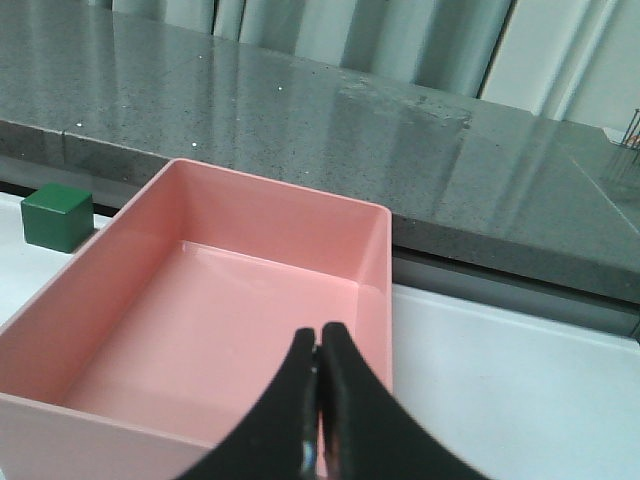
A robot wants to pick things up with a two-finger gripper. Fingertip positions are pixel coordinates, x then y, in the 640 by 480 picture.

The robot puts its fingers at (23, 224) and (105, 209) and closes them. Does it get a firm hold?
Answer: No

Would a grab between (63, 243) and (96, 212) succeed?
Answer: Yes

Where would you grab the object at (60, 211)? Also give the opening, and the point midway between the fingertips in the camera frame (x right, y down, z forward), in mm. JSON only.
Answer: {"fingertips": [[19, 219], [98, 224]], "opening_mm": 76, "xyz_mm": [-275, -7, 530]}

